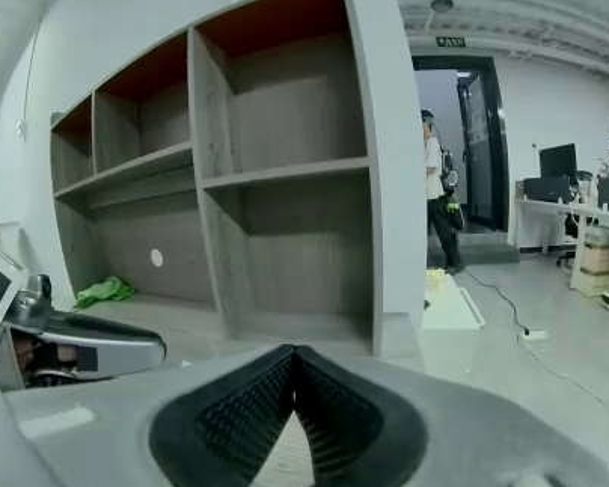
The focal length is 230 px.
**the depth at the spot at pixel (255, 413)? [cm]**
Close to 7.6 cm.

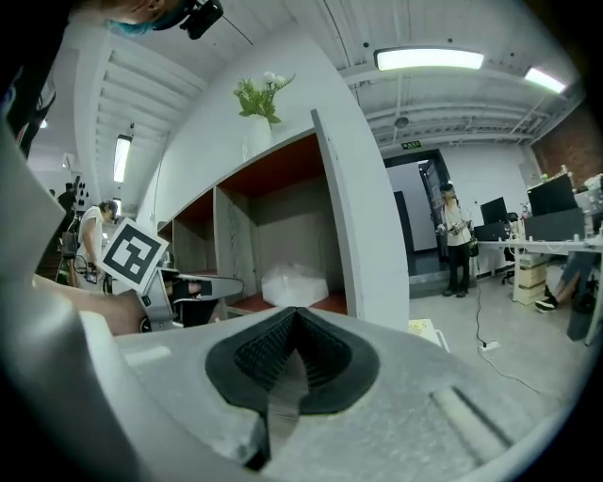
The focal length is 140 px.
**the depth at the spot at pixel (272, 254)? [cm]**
Close to 36.4 cm.

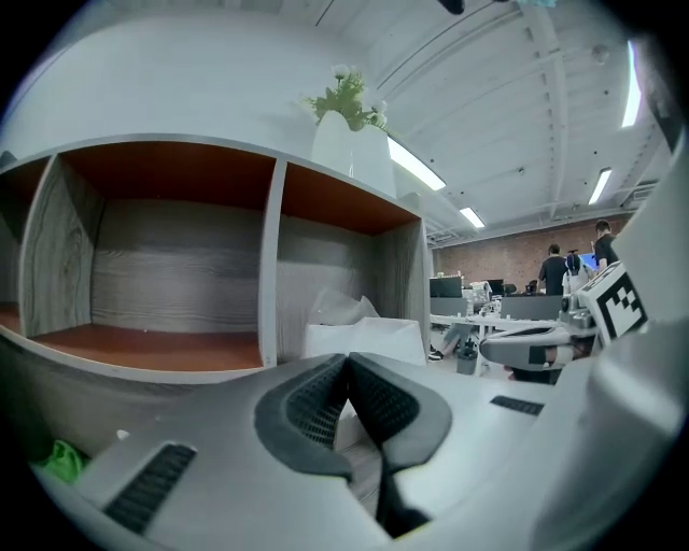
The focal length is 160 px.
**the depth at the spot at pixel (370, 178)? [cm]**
Close to 39.6 cm.

